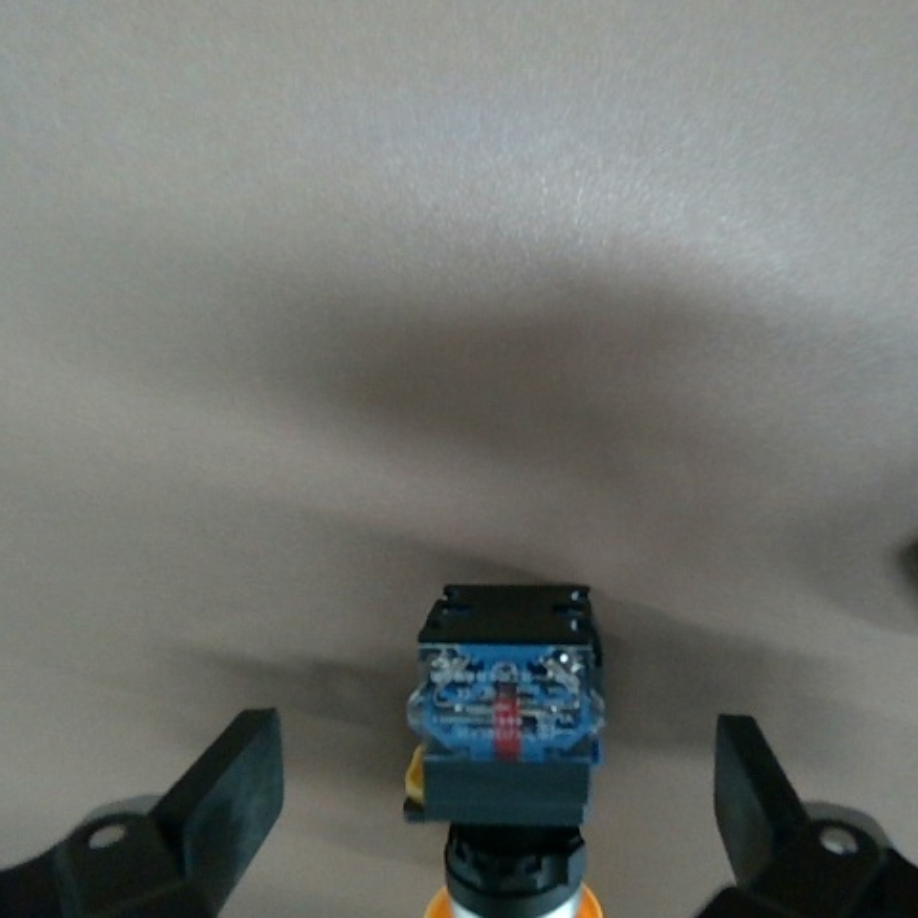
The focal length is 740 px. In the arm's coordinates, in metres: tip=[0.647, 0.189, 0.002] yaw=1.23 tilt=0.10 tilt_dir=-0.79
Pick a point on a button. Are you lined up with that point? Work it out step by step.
Button: pixel (505, 718)
Spot straight below the gripper: (505, 731)
Gap right in the image ≈ 0.003 m
Gap up in the image ≈ 0.017 m
Image right, in the arm's axes = (cos(yaw), sin(yaw)) = (cos(1.23), sin(1.23)) = (0.334, 0.942)
Image up, in the arm's axes = (-sin(yaw), cos(yaw)) = (-0.942, 0.334)
Move = gap right × image right + gap up × image up = 0.003 × (0.334, 0.942) + 0.017 × (-0.942, 0.334) = (-0.015, 0.009) m
New position = tip + move = (0.647, 0.189) + (-0.015, 0.009) = (0.632, 0.198) m
Distance to move = √((-0.015)² + 0.009²) = 0.017 m
Lined up (within 0.02 m)? 0.017 < 0.02, so yes
